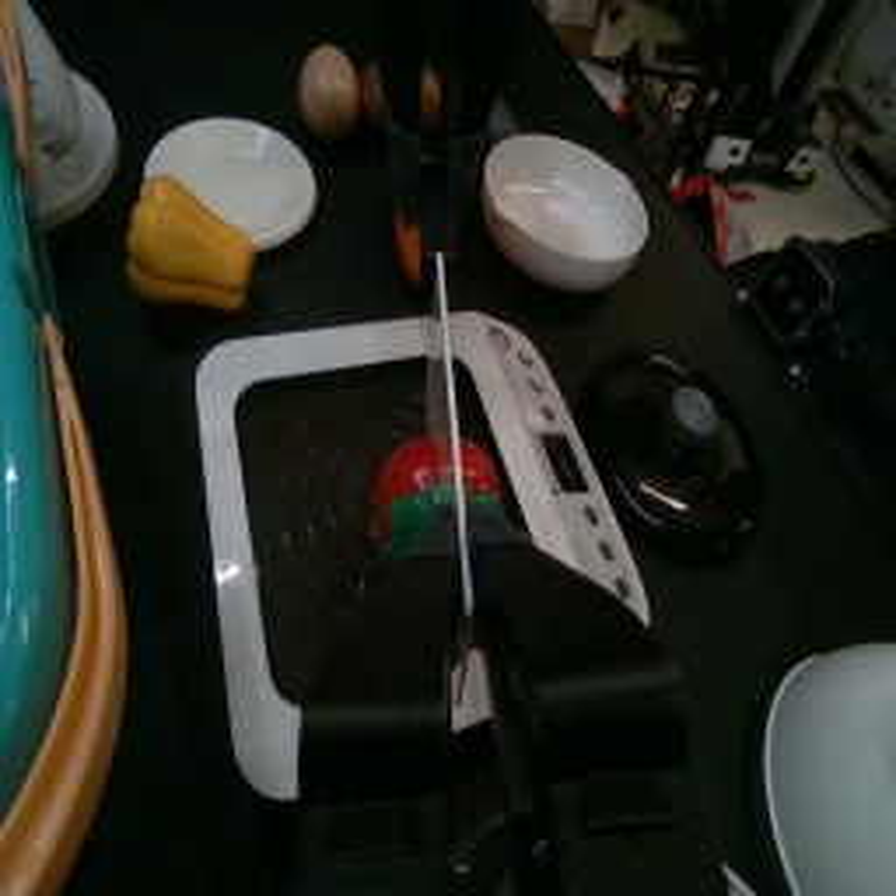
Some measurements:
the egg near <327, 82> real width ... 0.040m.
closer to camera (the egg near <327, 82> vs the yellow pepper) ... The yellow pepper.
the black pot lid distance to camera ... 0.302m.
